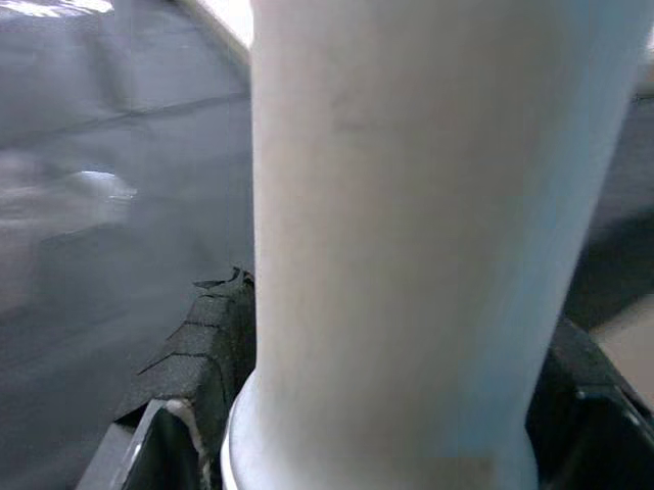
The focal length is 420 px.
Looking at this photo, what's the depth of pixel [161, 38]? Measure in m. around 0.483 m
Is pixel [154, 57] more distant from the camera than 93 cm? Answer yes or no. no
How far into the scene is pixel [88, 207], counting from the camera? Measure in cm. around 26.3 cm
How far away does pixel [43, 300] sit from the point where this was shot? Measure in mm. around 210 mm
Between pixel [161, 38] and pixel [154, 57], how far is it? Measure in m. around 0.058 m
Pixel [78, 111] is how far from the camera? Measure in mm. around 356 mm
